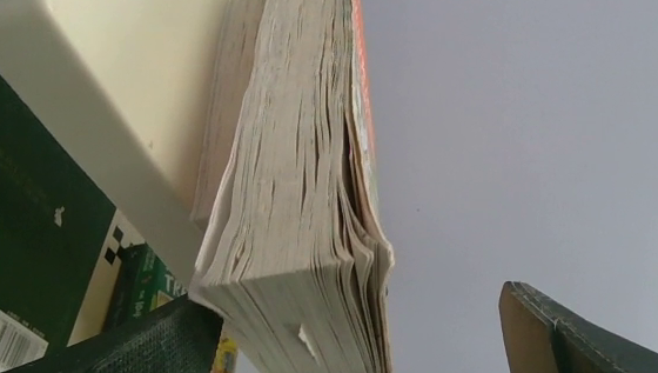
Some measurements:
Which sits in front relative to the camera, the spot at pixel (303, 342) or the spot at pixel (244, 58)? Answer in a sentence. It's the spot at pixel (303, 342).
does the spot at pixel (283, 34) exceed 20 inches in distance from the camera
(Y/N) N
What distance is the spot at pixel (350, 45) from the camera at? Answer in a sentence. It's roughly 7.1 inches from the lens.
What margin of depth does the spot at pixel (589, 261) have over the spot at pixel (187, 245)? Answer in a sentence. It's 19.5 inches farther away.
